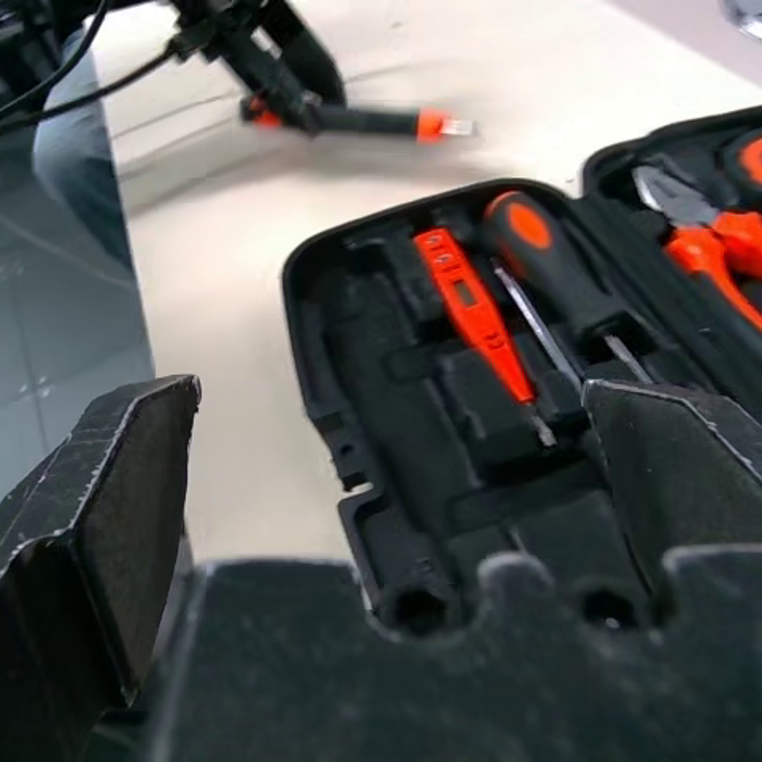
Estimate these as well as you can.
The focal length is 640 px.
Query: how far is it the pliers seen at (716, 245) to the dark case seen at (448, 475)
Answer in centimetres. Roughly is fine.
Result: ~15 centimetres.
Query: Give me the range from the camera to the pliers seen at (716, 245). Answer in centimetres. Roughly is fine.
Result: ~26 centimetres.
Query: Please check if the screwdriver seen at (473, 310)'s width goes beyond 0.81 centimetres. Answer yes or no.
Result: Yes.
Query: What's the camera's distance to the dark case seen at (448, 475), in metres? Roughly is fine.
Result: ~0.23 metres.
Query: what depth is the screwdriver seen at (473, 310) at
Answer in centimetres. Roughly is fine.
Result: ~26 centimetres.
